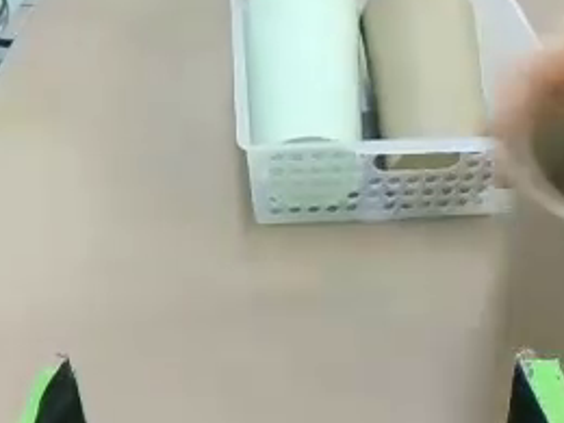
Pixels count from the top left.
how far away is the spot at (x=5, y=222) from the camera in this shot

49.5 cm.

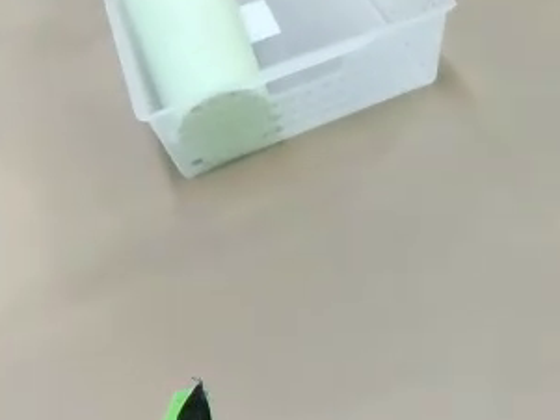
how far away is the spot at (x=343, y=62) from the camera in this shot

40.8 cm.

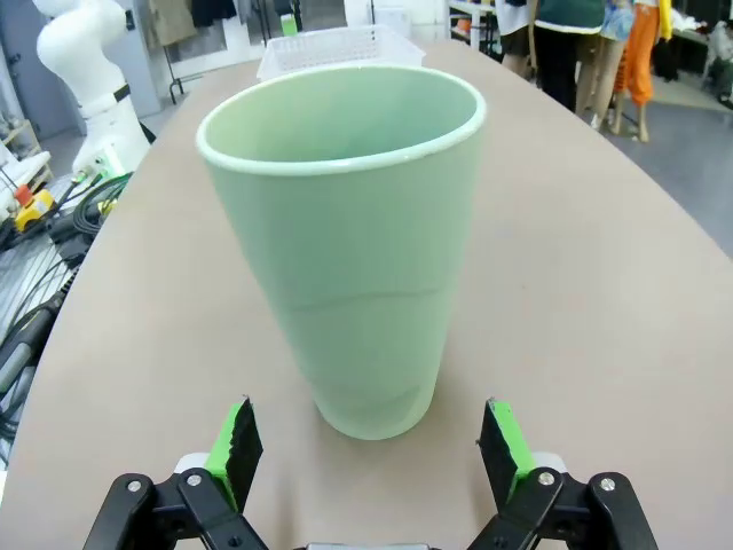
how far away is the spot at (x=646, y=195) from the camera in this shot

34.5 cm.

